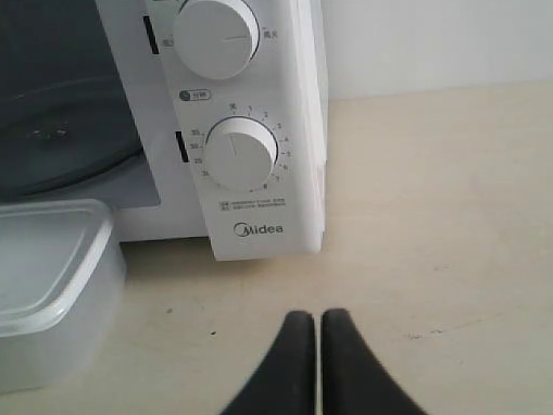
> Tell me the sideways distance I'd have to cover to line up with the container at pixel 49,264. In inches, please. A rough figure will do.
left by 7
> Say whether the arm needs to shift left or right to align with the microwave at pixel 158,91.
left
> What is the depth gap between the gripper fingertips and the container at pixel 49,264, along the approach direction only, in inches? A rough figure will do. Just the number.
9
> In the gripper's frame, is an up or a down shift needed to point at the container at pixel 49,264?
down
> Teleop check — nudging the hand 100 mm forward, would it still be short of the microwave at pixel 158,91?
Yep
